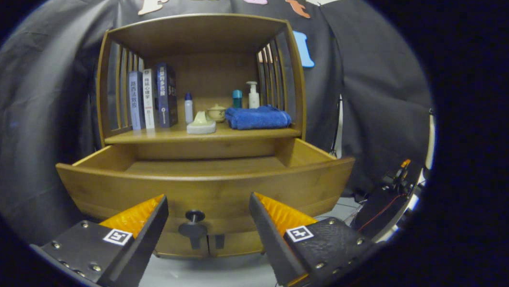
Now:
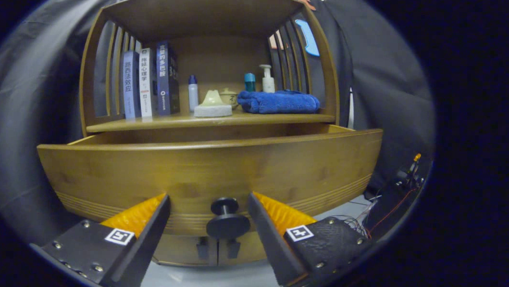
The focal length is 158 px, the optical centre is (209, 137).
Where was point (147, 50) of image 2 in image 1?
[149, 71]
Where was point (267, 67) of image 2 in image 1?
[253, 83]
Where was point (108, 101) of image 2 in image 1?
[118, 115]
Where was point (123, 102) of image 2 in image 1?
[130, 116]
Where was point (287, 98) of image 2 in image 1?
[260, 117]
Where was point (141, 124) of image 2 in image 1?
[145, 139]
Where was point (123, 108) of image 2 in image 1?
[130, 121]
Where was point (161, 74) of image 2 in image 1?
[161, 94]
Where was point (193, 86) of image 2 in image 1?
[188, 102]
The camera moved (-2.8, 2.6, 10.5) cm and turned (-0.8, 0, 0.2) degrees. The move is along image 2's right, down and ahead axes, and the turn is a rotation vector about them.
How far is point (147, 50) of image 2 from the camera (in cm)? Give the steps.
Same point in image 1: (149, 71)
Lens distortion: too large to triangulate
Estimated depth ≈ 38.6 cm
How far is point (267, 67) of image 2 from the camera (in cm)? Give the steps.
Same point in image 1: (253, 83)
Lens distortion: too large to triangulate
Estimated depth ≈ 48.5 cm
